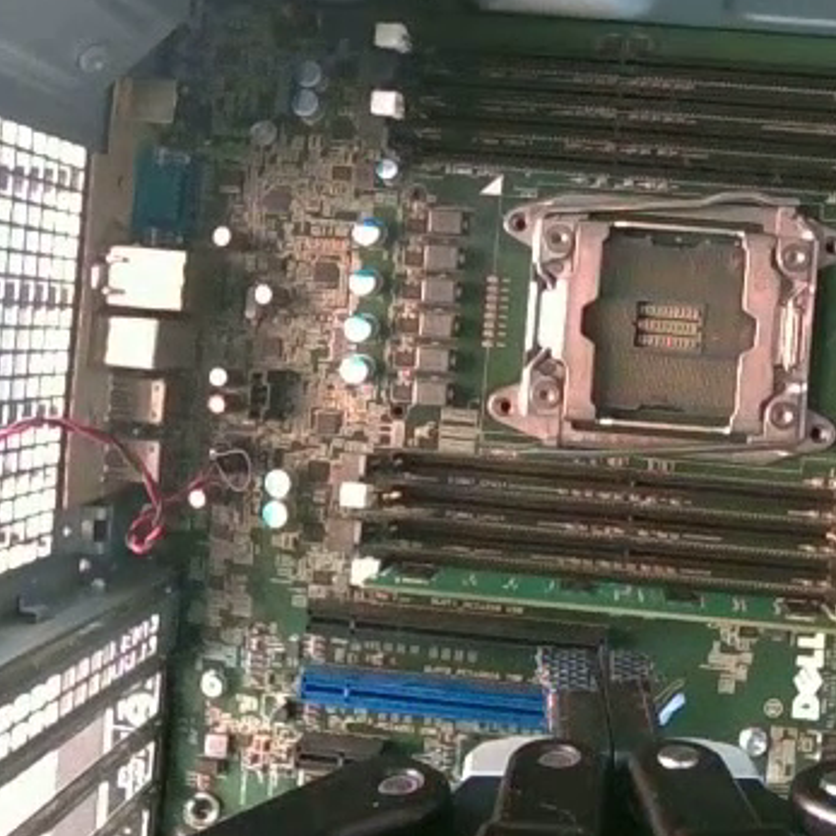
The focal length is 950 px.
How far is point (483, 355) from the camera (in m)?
0.290
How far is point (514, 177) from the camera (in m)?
0.291
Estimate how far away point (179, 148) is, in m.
0.295
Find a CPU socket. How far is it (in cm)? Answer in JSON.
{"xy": [670, 307], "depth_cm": 28.5}
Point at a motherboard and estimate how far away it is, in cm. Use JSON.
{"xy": [622, 343], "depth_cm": 28.5}
